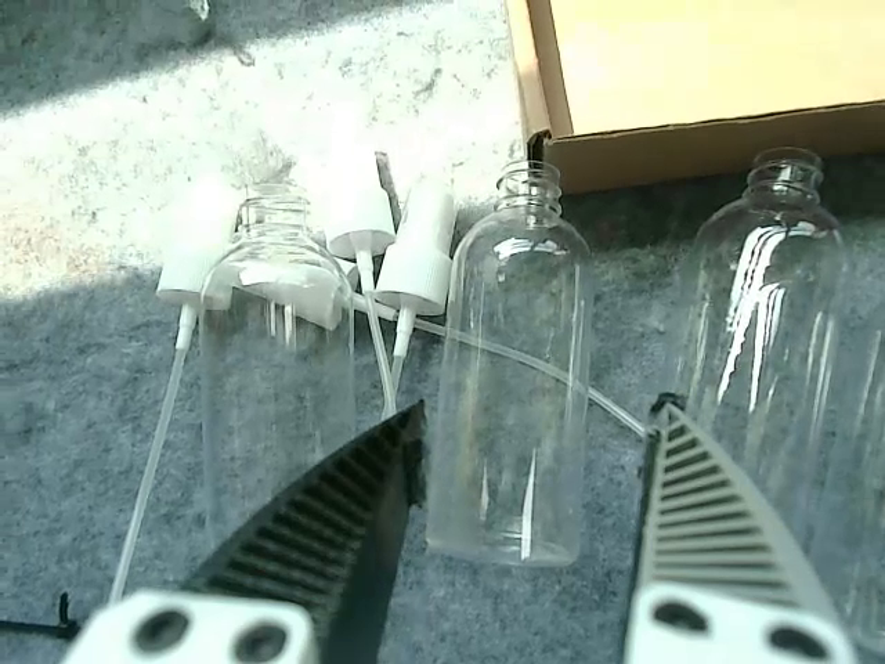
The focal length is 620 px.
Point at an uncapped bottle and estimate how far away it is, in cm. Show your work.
Location: (509, 320)
Edges: (443, 356), (589, 363)
Size in the image = √((589 − 443)² + (363 − 356)²) = 146 px
True size ≈ 4.7 cm
Depth = focal length × true size ÷ size in the image = 620 × 4.7 ÷ 146 = 20.0 cm
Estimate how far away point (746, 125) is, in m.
0.171
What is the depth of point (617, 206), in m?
0.208
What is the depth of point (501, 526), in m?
0.192
